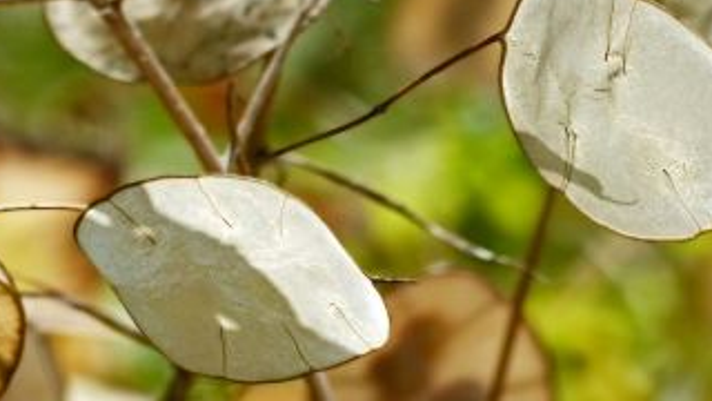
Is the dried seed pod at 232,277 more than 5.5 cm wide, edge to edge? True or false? false
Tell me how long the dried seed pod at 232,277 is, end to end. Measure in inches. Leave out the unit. 1.5
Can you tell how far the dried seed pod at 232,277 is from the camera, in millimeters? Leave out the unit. 389
